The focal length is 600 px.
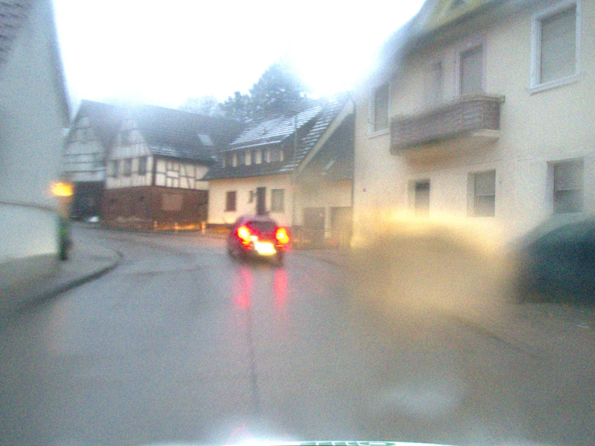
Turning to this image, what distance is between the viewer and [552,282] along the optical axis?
1077 centimetres

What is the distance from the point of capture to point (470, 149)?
655 inches

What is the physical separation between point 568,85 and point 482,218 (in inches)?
162

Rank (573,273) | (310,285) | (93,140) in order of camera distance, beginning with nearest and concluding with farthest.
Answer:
(573,273) → (310,285) → (93,140)

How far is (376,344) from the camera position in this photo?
7.45 m

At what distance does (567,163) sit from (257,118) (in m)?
33.8

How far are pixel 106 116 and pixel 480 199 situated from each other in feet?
156

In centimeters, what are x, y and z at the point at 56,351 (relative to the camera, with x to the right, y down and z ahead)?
(-259, 132, 657)

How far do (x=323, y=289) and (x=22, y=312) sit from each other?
20.0 ft

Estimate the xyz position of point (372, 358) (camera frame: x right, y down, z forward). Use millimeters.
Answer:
(839, 1449, 6718)

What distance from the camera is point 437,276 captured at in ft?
51.6

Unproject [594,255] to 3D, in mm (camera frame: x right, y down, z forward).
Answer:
(4968, 514, 9899)

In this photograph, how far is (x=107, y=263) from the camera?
738 inches

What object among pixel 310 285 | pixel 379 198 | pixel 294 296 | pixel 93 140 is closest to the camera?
pixel 294 296

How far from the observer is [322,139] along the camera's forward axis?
119ft

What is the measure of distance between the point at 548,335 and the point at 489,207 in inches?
360

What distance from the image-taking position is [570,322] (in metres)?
8.69

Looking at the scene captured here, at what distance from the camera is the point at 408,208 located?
1971cm

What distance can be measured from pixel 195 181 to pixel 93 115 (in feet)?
55.0

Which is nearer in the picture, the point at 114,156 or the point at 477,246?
the point at 477,246

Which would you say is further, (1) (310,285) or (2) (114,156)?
(2) (114,156)

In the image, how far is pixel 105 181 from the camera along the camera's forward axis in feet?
156
